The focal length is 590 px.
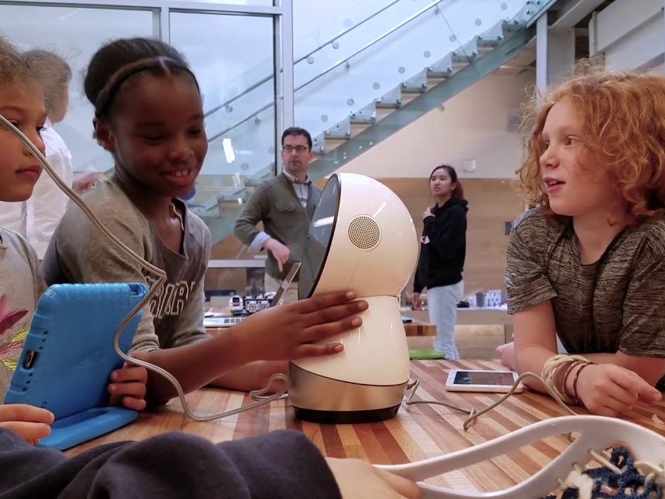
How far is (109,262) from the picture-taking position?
0.85 meters

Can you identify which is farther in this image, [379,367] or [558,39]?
[558,39]

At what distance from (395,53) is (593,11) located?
162 cm

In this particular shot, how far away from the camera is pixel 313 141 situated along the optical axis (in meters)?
4.82

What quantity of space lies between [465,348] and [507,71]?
296 centimetres

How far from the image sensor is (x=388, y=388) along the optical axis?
2.39ft

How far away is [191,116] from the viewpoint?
954 mm

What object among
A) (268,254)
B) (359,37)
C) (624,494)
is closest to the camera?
(624,494)

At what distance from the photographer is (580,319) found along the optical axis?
97cm

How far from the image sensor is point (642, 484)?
0.39m

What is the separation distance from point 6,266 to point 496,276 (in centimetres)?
634

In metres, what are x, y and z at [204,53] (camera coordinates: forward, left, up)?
(4.35, 0.93, 1.43)

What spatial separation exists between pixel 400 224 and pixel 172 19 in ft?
13.4

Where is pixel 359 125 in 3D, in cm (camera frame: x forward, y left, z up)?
(503, -23, 106)

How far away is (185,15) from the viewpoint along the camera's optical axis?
4.32 m

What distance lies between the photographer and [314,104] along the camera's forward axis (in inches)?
186

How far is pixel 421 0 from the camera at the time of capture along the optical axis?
16.5 feet

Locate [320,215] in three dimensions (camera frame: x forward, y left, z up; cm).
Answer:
(79, 2, 4)

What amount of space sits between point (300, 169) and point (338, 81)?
5.77 ft

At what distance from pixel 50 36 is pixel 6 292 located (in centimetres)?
414

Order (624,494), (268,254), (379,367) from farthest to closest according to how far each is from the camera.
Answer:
(268,254), (379,367), (624,494)

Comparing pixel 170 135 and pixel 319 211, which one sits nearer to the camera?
pixel 319 211

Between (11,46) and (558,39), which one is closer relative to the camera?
(11,46)
